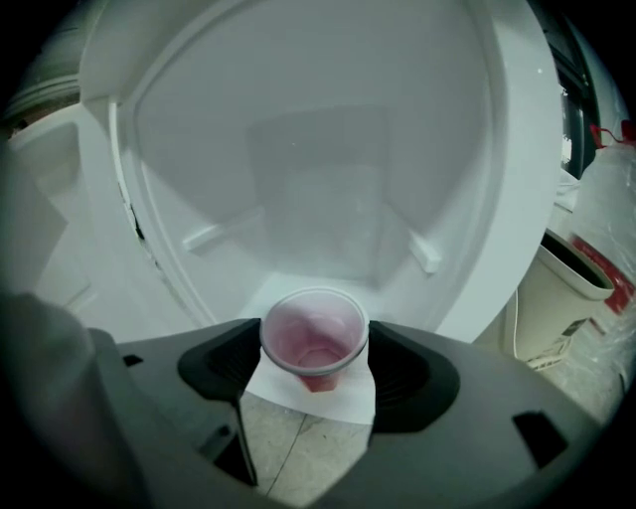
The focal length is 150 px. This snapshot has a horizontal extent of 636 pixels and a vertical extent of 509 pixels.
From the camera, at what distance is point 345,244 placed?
232 mm

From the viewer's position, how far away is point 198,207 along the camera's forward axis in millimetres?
141

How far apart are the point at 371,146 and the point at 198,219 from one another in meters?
0.22

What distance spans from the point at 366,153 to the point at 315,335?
0.666 ft

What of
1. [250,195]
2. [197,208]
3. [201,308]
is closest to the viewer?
[197,208]

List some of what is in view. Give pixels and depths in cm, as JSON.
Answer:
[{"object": "pink cup", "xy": [315, 329], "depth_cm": 9.5}]

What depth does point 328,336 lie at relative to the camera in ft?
0.32

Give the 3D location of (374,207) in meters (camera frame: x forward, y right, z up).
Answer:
(0.196, 0.077, 0.058)

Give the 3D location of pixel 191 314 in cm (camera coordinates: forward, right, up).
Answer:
(15.3, -16.5, -8.5)

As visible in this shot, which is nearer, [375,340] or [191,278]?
[375,340]

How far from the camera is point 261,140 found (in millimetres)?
184

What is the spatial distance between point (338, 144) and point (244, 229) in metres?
0.17

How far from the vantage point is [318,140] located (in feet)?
0.56

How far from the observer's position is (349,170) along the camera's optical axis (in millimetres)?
181

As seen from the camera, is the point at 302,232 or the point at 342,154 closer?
the point at 342,154

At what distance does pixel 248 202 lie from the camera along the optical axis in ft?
0.69

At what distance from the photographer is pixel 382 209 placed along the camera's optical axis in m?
0.20

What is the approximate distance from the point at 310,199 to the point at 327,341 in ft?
0.59
